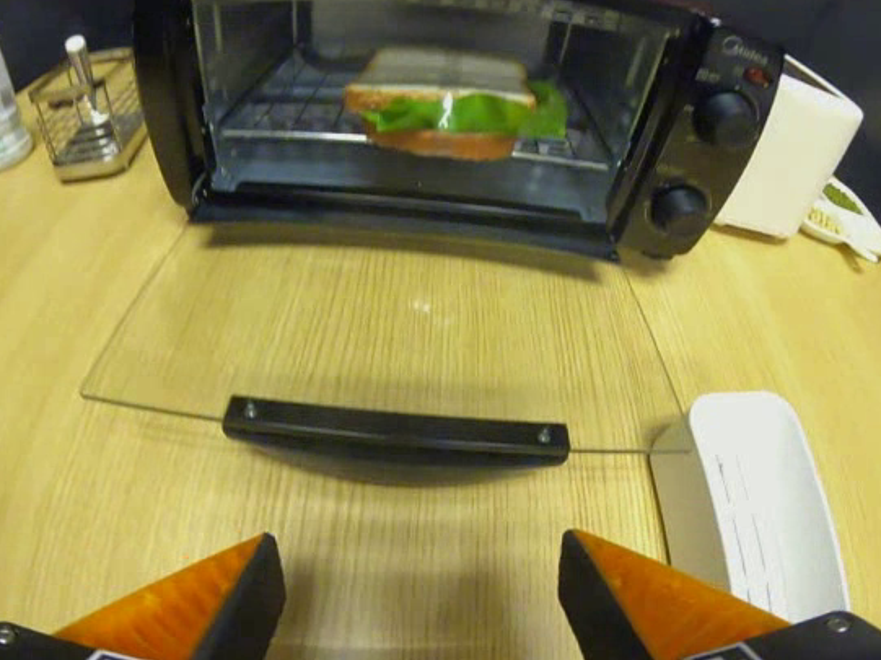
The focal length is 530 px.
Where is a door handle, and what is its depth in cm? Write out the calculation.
Location: (398, 432)
Edge pixels: (223, 420), (570, 450)
Apparent size = sqrt((570 - 223)^2 + (450 - 420)^2) = 348 px
Physical size: about 13.4 cm
Distance from the camera = focal length * physical size / apparent size = 530 * 13.4 / 348 = 20.4 cm
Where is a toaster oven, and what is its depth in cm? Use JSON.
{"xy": [447, 108], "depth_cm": 25.8}
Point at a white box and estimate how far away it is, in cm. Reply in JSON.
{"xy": [795, 150], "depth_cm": 30.3}
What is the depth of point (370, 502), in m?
0.217
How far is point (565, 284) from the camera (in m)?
0.329
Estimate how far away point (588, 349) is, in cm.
29.3
